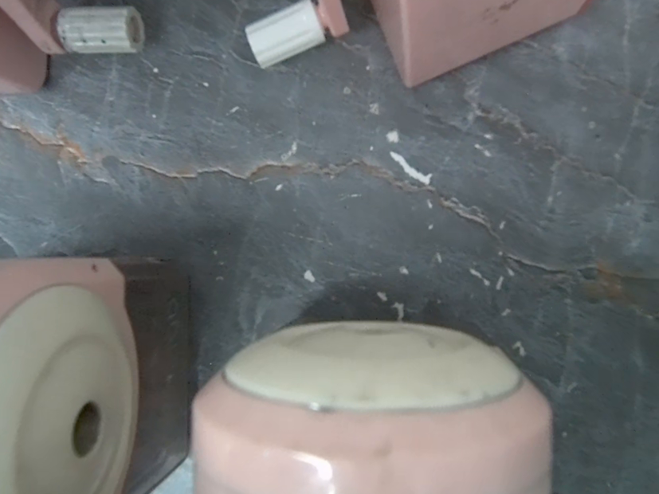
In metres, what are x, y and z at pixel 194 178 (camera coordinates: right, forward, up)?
(-0.040, 0.163, 0.020)

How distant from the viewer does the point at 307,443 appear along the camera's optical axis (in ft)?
0.222

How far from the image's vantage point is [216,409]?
77mm

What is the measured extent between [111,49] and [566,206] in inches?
5.26

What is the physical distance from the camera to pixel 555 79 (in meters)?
0.147

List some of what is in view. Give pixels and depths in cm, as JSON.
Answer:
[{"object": "grey marbled tabletop", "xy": [445, 193], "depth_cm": 15.1}, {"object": "pale pink plastic pencil sharpener", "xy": [370, 457], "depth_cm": 6.6}]

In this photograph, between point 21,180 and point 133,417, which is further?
point 21,180

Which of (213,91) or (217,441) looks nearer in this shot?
(217,441)

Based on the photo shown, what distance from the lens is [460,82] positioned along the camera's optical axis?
0.496 ft

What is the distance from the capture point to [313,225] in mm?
157

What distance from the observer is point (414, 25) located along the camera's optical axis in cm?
10.5

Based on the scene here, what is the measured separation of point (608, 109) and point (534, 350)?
0.067 metres

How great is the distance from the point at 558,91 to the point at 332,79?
0.215 ft

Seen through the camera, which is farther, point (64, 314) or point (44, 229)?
point (44, 229)

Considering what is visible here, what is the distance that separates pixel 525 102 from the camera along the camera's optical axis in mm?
148

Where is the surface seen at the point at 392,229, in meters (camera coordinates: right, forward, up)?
(0.019, 0.154, 0.005)

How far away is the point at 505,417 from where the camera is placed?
72 millimetres
